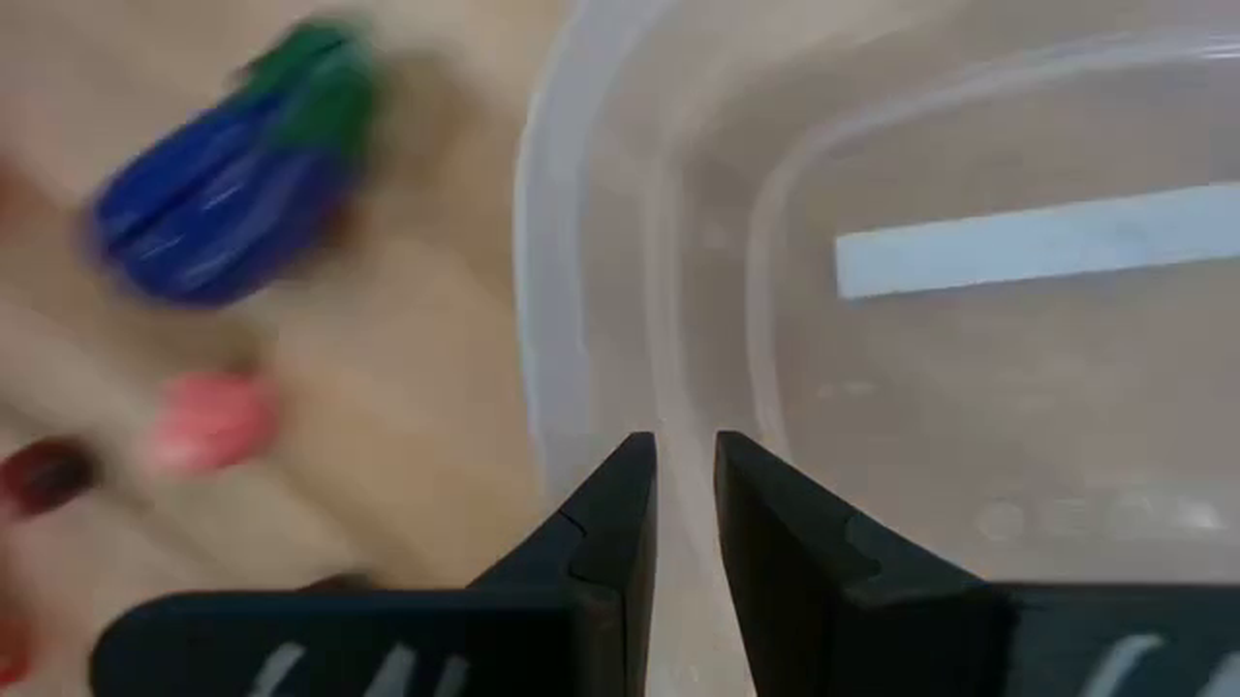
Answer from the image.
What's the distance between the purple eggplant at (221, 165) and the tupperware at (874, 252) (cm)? Close to 12.9 cm.
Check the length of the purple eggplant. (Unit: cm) Around 6.5 cm long.
